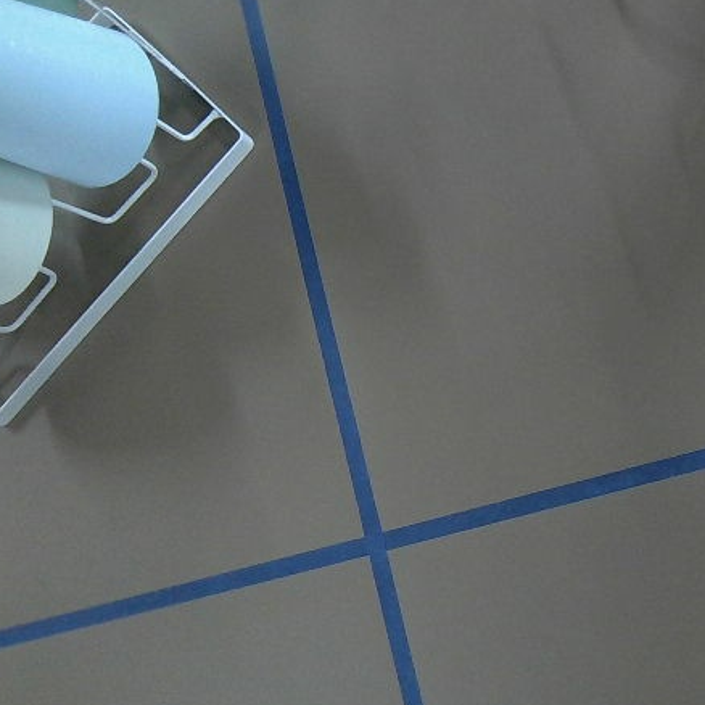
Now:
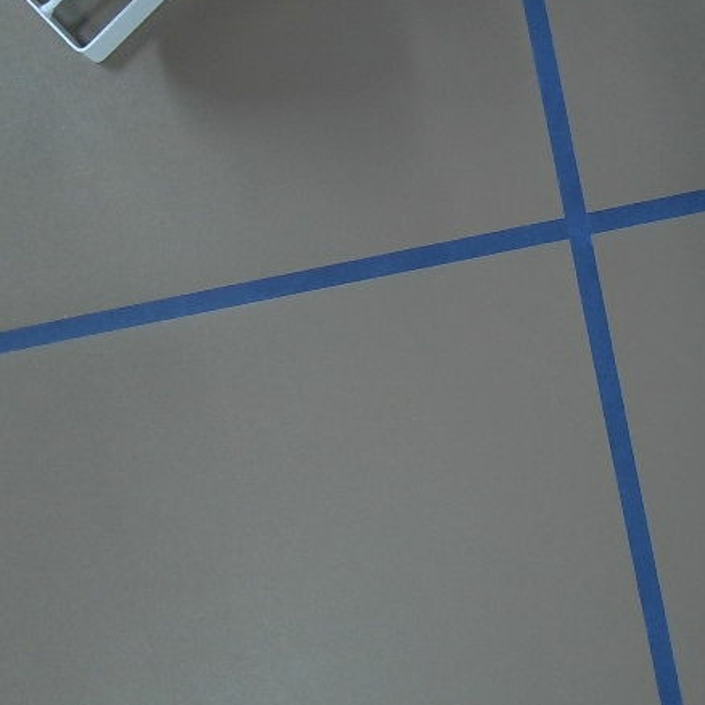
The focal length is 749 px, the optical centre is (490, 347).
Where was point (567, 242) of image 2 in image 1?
[367, 558]
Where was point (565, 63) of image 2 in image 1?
[359, 405]
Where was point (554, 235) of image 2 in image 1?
[356, 553]
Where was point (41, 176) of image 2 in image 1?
out of view
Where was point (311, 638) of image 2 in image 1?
out of view
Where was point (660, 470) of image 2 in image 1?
out of view
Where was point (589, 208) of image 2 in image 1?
[385, 527]
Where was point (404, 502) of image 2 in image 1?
out of view
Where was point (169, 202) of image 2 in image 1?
[53, 535]
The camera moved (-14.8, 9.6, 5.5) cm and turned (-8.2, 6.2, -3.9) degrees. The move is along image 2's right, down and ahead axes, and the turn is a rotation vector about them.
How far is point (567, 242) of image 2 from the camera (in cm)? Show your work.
Match in image 1: (367, 558)
Lens distortion: small
With the camera's turn undone = (367, 558) rotated by (8.2, -6.2, 3.9) degrees = (276, 438)
Parallax in x = 276 - 567 = -291 px
Pixels from centre = 276 - 490 = -214 px
Depth = (focal length * move right - pixels from centre * move ahead) / parallax = (749 * (-14.8) - (-214) * 5.5) / (-291) = (-11085.2 - (-1177)) / (-291) = -9908.2 / (-291) = 34.0 cm
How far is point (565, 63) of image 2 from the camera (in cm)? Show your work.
Match in image 1: (359, 405)
Lens distortion: small
With the camera's turn undone = (359, 405) rotated by (8.2, -6.2, 3.9) degrees = (273, 286)
Parallax in x = 273 - 565 = -292 px
Pixels from centre = 273 - 490 = -217 px
Depth = (focal length * move right - pixels from centre * move ahead) / parallax = (749 * (-14.8) - (-217) * 5.5) / (-292) = (-11085.2 - (-1193.5)) / (-292) = -9891.7 / (-292) = 33.9 cm
